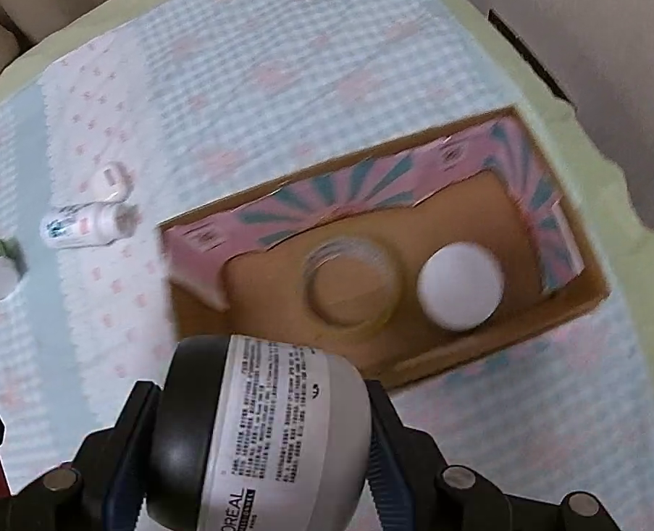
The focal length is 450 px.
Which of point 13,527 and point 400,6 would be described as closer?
point 13,527

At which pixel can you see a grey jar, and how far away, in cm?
(276, 453), 7.9 cm

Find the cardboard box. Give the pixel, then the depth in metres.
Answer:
(573, 293), 0.304 metres

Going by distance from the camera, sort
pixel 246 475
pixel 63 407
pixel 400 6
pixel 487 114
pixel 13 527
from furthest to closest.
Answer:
pixel 400 6 → pixel 63 407 → pixel 487 114 → pixel 246 475 → pixel 13 527

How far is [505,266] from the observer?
0.369 m

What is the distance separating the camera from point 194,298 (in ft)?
1.117

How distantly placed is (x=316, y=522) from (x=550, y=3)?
2.320 ft

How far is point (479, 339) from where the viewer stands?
0.306m

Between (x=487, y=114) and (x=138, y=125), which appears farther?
(x=138, y=125)

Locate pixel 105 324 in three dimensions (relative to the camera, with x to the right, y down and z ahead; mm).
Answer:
(-230, 62, 418)

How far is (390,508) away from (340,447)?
0.056 ft

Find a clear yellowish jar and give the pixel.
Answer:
(352,290)

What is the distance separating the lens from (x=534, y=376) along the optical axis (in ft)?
1.131

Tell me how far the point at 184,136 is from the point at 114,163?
89 mm

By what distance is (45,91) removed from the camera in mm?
524

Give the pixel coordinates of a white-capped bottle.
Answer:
(460, 286)

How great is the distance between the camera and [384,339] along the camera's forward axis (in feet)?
1.219

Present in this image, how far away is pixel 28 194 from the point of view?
48.3cm

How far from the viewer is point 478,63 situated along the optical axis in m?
0.431

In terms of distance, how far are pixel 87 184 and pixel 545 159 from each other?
0.483 metres

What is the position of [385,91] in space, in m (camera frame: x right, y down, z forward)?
(0.066, -0.180, 0.437)
